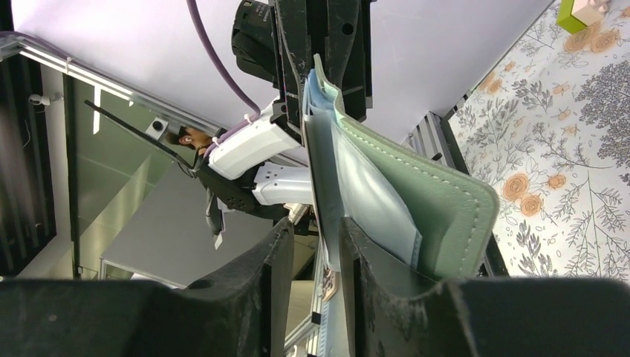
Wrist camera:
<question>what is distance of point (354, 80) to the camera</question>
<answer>23.1 cm</answer>
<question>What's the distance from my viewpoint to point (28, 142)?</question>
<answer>273.5 cm</answer>
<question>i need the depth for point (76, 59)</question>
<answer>75.0 cm</answer>
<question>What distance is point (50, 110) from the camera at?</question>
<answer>268.4 cm</answer>
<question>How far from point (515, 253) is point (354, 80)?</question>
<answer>30.7 cm</answer>
